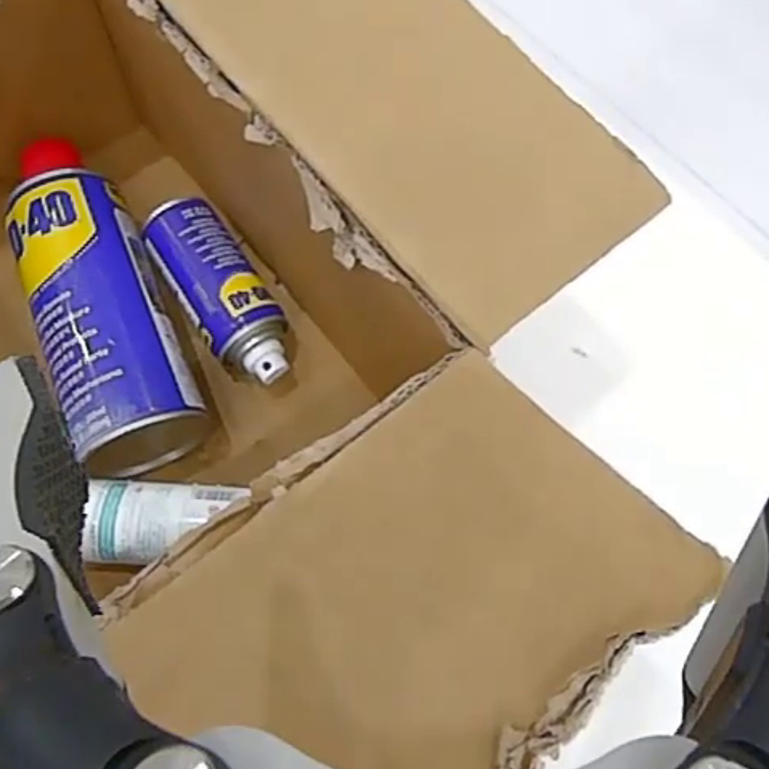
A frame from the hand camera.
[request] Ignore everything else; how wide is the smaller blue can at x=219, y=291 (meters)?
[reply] Best guess: 0.044 m.
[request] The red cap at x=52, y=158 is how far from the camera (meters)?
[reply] Roughly 0.443 m from the viewpoint.
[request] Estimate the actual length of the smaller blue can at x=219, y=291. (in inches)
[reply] Around 4.7 in, longest side.
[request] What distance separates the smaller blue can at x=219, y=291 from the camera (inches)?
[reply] It's 16.6 in away.
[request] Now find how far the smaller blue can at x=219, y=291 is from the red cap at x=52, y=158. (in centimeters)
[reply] Best guess: 12.8 cm.
